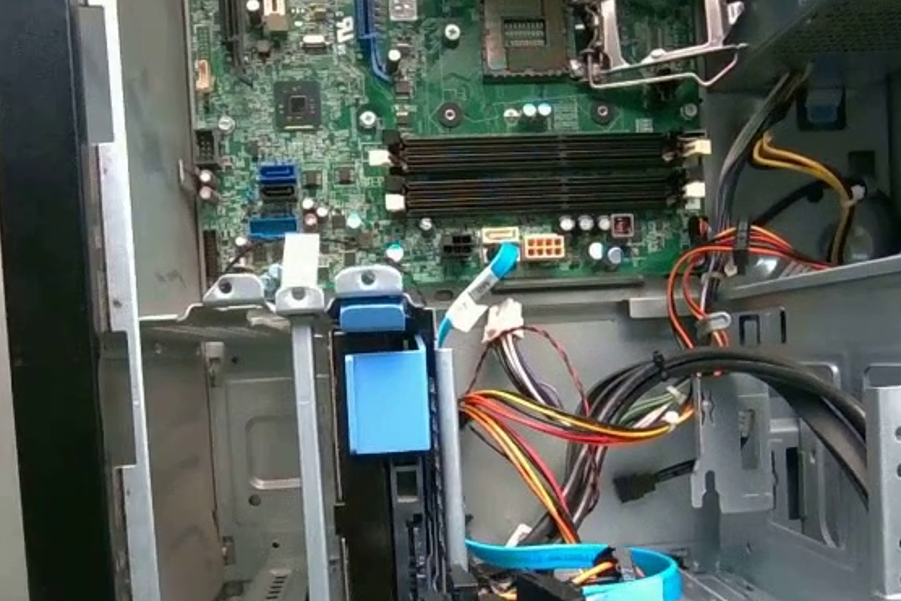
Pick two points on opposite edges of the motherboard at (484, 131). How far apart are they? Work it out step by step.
Real size ≈ 23.6 cm
Opposite edges: (195, 131), (697, 131)
Size in pixels = 697 - 195 = 502 px
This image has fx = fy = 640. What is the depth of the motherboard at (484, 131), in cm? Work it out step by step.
Depth = focal length · real size / size in pixels = 640 · 23.6 / 502 = 30.1 cm
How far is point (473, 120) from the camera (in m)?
0.304
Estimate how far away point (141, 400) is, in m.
0.152
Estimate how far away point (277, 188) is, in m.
0.293
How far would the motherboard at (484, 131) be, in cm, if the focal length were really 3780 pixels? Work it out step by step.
Depth = focal length · real size / size in pixels = 3780 · 23.6 / 502 = 177.7 cm
